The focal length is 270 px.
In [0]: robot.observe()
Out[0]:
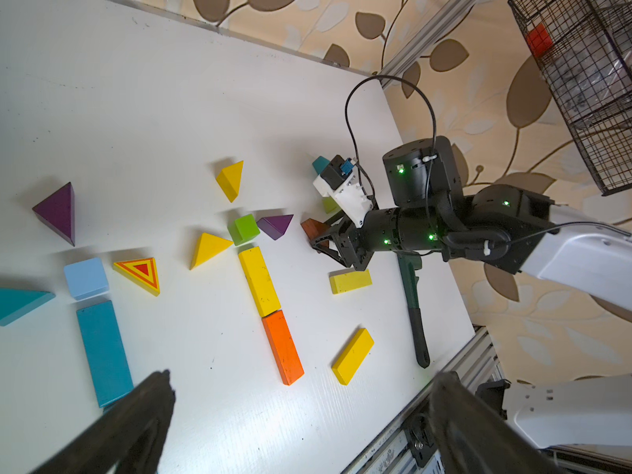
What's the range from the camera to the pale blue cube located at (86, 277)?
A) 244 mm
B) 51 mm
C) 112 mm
A
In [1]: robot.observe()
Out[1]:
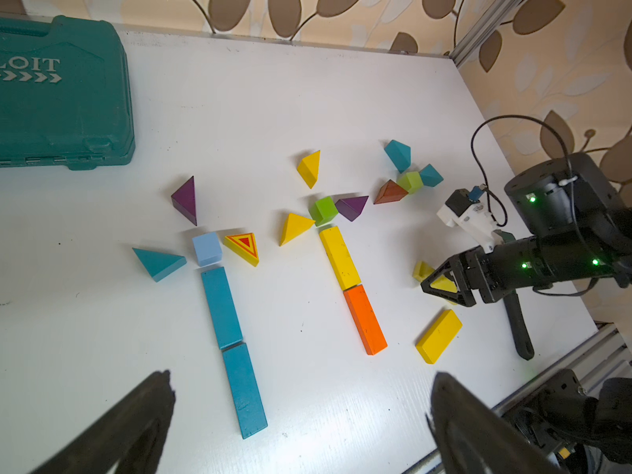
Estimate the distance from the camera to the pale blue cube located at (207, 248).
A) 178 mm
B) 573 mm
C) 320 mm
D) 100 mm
C
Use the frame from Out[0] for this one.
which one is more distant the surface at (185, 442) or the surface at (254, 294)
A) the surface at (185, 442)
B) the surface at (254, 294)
B
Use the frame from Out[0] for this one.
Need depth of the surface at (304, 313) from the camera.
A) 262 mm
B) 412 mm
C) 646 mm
B
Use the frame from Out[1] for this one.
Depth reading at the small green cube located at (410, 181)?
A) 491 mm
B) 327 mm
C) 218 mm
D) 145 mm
A
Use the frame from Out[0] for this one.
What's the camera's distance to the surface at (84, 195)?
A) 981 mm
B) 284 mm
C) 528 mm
B
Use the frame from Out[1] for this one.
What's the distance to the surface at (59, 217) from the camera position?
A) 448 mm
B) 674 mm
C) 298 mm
C
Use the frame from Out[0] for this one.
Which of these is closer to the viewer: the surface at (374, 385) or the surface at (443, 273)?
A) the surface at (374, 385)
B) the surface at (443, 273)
A
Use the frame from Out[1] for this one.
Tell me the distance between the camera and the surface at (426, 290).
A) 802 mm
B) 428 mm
B
